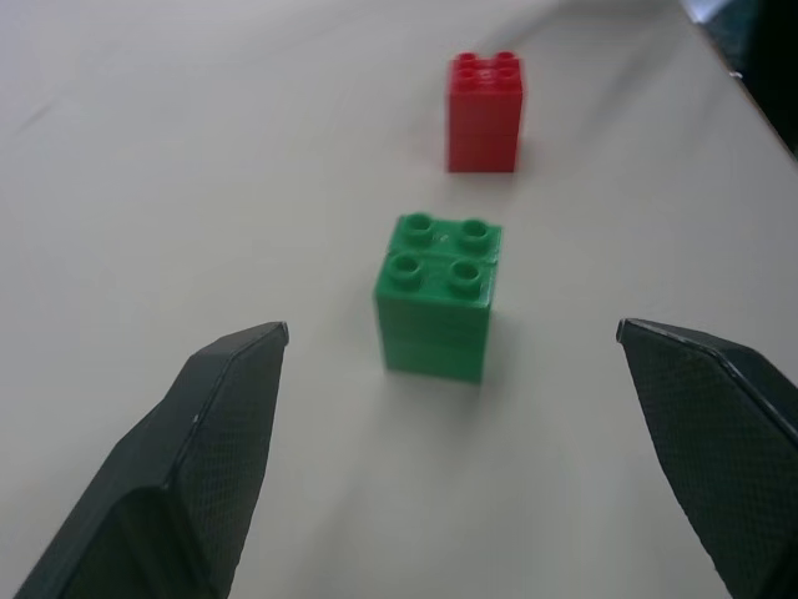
Along its longest axis, the red cube at <485, 110> measures 47 mm.
The estimated width of the red cube at <485, 110> is 29 mm.
The estimated distance from the green cube at <439, 293> to the red cube at <485, 110> is 104 mm.
Width-wise, the green cube at <439, 293> comes in at 31 mm.
The overall length of the green cube at <439, 293> works out to 48 mm.
